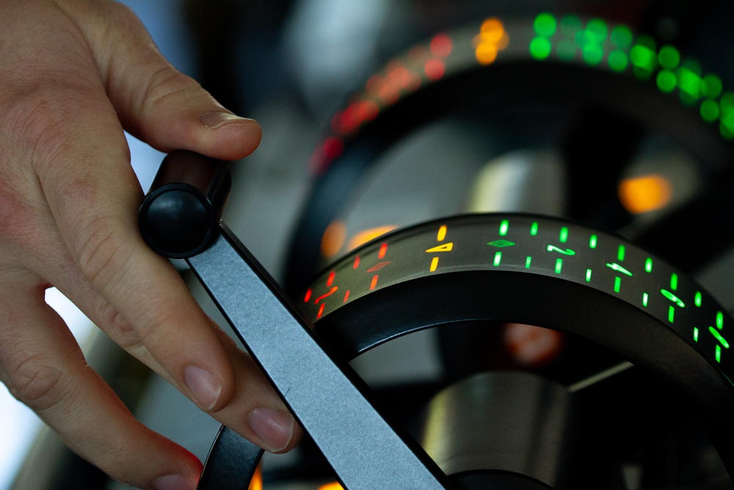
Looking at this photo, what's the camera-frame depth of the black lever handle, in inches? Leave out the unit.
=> 10.1
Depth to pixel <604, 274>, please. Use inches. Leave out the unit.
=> 10.5
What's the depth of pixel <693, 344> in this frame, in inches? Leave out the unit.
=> 10.3
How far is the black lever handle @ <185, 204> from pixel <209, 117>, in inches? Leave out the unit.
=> 1.5
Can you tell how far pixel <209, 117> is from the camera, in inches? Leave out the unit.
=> 11.3
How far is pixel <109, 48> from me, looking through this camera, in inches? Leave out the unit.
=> 12.4
